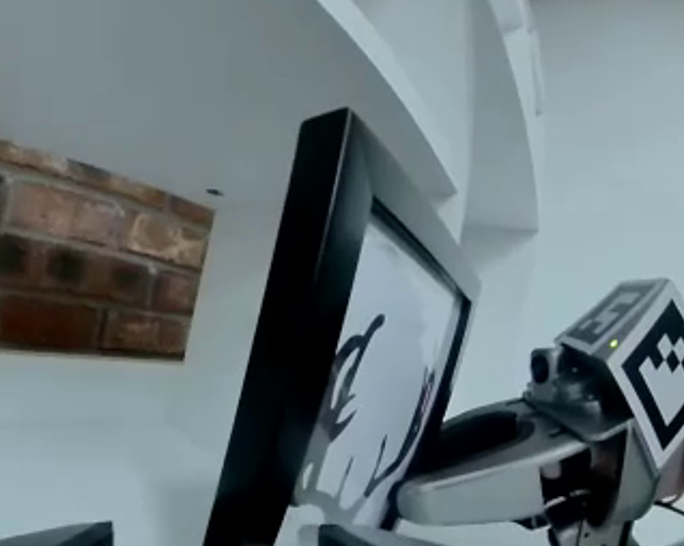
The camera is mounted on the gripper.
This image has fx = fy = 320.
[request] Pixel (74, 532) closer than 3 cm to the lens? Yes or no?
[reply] No
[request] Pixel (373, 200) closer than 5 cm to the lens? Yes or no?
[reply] No
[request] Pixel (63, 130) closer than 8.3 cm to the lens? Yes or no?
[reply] No
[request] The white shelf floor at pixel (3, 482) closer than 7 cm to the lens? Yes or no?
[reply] No
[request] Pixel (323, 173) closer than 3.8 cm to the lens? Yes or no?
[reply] No
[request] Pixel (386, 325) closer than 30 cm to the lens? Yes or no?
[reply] Yes
